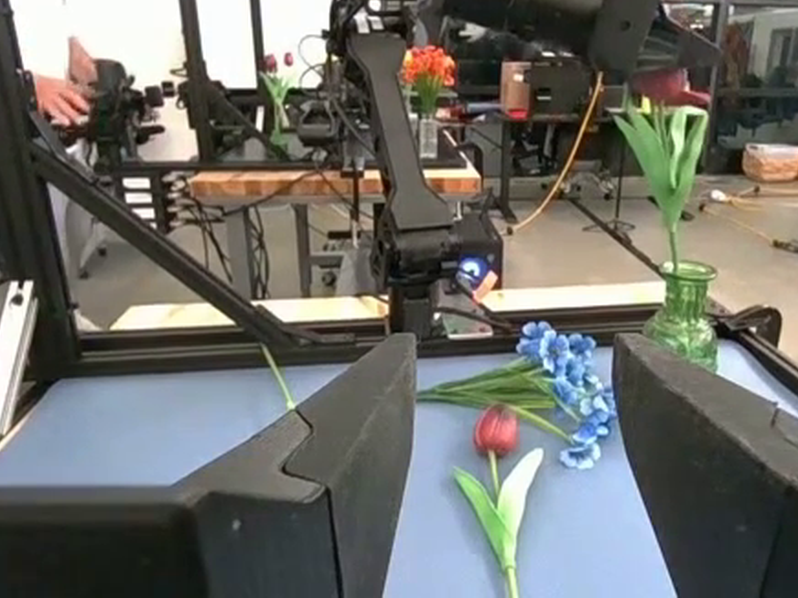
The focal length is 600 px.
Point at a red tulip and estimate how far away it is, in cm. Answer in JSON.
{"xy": [498, 432], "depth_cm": 47.4}
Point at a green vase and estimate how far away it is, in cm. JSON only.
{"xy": [681, 330], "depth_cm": 52.8}
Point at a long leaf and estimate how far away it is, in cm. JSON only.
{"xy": [502, 542], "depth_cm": 38.5}
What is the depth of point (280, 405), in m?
0.55
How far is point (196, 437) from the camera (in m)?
0.50
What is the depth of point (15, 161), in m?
0.52
